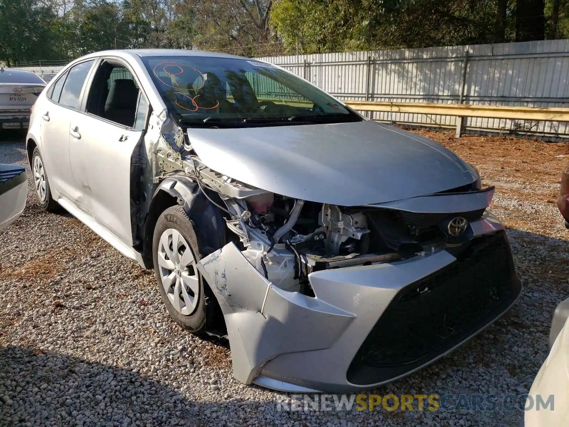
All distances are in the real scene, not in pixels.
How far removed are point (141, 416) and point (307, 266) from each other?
1.13 metres

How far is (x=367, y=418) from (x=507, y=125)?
1017 cm

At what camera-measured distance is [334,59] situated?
14.6 m

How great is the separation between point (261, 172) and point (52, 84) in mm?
3690

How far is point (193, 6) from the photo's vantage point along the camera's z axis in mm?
35031

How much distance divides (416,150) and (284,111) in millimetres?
1117

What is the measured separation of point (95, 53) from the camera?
4125 mm

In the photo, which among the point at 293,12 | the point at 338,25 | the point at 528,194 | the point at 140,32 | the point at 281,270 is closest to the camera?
the point at 281,270

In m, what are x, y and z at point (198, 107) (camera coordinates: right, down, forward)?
(-0.61, -0.75, 3.13)

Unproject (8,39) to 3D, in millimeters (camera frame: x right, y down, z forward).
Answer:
(-24305, -15271, 38812)

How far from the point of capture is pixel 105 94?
151 inches

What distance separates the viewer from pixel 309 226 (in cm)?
250

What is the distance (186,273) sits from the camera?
2709mm

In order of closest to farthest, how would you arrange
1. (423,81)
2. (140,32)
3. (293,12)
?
(423,81) → (293,12) → (140,32)

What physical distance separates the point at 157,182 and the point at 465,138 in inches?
367

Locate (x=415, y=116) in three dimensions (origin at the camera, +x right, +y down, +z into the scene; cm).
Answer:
(374, -275, 1256)

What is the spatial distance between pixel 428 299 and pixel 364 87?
1271cm

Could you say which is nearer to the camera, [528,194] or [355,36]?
[528,194]

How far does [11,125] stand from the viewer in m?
9.56

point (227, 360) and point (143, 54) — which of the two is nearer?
point (227, 360)

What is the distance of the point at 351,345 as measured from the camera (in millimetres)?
2107

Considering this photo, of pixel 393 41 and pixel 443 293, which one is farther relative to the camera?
pixel 393 41

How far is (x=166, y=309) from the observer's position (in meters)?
3.19
